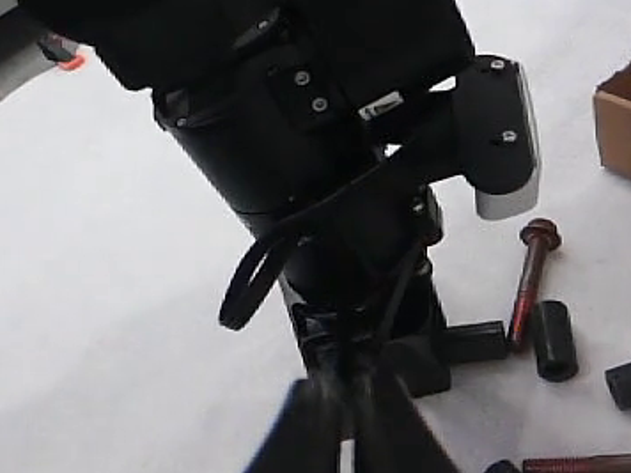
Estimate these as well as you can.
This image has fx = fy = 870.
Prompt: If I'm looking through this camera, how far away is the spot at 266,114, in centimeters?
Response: 28 centimeters

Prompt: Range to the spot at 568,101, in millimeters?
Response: 510 millimeters

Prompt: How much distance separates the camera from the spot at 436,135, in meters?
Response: 0.31 meters

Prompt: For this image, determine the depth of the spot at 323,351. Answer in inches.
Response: 14 inches

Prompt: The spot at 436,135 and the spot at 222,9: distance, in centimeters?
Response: 9 centimeters

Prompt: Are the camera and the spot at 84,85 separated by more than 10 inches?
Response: Yes

